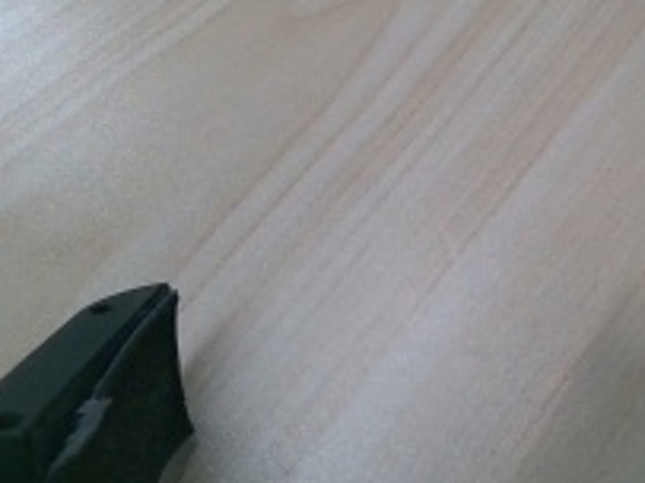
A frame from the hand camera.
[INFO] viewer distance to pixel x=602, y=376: 107mm
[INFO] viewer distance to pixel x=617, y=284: 115mm
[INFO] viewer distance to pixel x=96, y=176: 133mm
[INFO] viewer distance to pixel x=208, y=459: 104mm
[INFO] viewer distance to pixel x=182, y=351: 114mm
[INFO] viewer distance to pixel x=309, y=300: 117mm
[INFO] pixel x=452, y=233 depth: 122mm
